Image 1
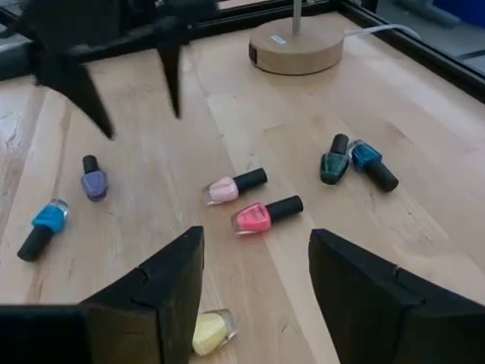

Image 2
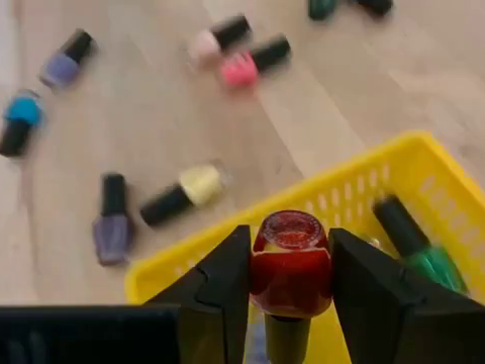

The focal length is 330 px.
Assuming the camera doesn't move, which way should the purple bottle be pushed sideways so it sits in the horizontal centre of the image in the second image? right
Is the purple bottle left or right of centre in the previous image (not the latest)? left
